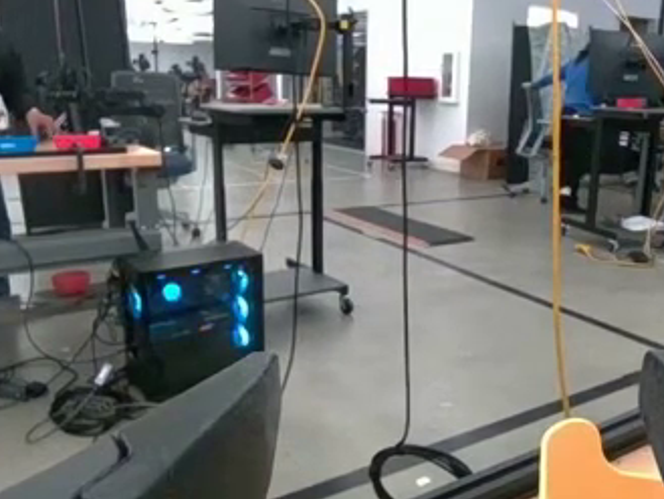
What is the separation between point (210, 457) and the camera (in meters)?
0.078

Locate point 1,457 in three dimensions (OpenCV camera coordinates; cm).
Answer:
(-85.2, 54.0, 176.9)

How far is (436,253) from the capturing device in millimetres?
3616

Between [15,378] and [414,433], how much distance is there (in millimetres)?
1287

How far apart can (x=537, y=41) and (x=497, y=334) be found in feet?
10.687

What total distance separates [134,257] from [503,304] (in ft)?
5.315

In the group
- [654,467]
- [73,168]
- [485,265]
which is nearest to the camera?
[654,467]

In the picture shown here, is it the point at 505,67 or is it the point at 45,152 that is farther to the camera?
the point at 505,67

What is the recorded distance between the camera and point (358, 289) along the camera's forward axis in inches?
121.17

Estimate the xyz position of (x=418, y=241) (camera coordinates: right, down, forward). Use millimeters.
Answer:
(525, -48, 3860)

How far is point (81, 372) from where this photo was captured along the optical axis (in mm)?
2220

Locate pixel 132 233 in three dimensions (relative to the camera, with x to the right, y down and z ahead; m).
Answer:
(-0.569, -0.046, 1.954)

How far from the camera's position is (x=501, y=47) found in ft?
17.753

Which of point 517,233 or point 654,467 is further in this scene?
point 517,233

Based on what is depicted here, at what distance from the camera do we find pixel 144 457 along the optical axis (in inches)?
2.80

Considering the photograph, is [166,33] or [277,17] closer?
[277,17]

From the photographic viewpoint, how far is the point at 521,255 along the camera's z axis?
11.568 feet

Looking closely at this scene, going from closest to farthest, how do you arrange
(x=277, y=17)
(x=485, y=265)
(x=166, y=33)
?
(x=277, y=17) → (x=485, y=265) → (x=166, y=33)

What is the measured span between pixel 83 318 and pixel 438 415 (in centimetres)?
148.4

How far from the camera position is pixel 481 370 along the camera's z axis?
2.256m

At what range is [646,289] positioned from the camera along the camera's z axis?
2.990 meters

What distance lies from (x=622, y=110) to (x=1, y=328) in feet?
11.037

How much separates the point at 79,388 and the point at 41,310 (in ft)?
1.819
